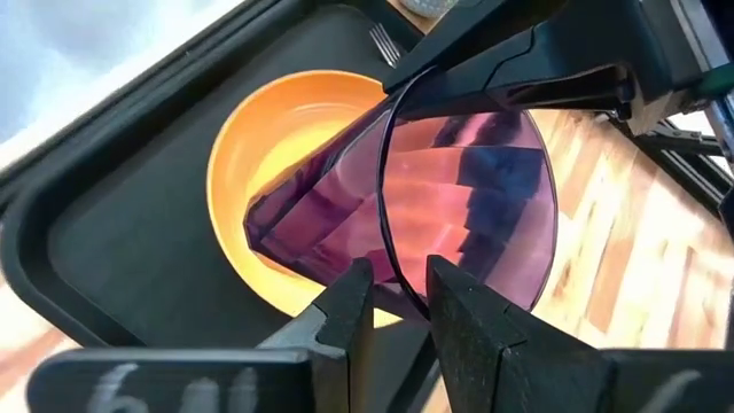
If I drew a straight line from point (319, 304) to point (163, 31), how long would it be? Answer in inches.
14.7
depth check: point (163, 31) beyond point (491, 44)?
Yes.
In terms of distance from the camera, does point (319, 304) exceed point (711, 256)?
No.
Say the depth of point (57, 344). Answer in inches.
10.5
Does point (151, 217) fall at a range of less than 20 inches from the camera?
Yes.
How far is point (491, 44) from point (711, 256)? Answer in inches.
25.0
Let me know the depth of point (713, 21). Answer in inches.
3.1
